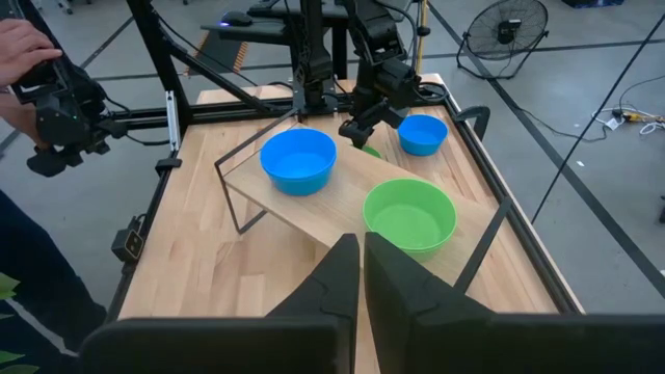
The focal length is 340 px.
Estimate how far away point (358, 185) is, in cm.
54.7
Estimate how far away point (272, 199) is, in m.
0.530
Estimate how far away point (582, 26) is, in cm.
337.5
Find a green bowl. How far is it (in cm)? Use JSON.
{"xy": [409, 213], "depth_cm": 47.5}
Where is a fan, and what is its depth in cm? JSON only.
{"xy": [506, 32], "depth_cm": 255.5}
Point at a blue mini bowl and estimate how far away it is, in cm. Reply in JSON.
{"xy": [423, 129], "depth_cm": 83.5}
